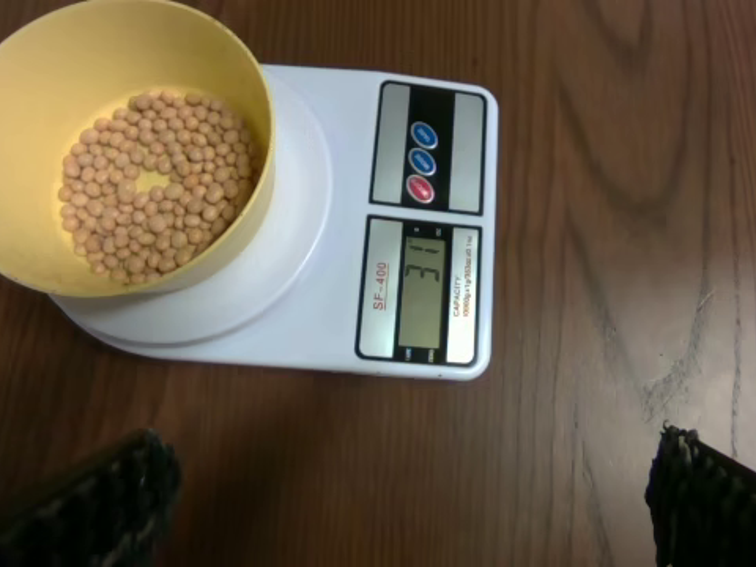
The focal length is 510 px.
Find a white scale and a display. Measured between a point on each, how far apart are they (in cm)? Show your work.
White scale: at (353, 292), depth ≈ 23.6 cm
Display: at (422, 249), depth ≈ 24.4 cm
Gap across the image ≈ 3.8 cm
Depth gap = 24.4 - 23.6 = 0.8 cm
Total distance = √(gap across the image² + depth gap²) = √(3.8² + 0.8²) = 3.9 cm
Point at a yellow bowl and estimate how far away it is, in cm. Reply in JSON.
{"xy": [101, 52], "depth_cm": 21.3}
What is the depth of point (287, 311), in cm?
23.2
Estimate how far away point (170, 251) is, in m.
0.21
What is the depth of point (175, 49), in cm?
21.3
